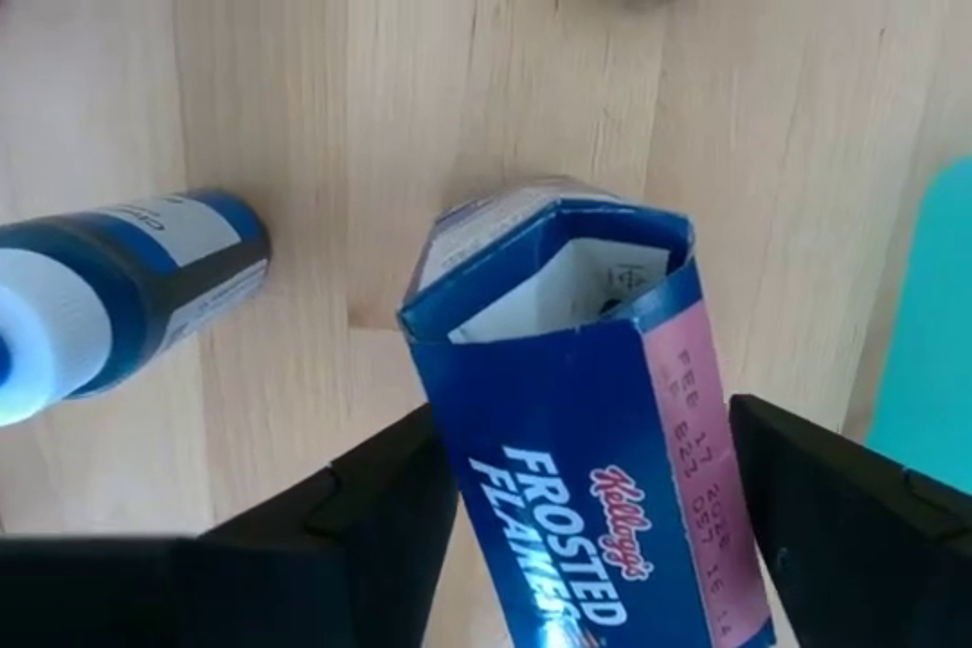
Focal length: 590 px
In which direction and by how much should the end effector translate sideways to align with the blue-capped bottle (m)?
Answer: 0.090 m to the left, roughly.
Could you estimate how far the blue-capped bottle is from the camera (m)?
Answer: About 0.103 m from the camera.
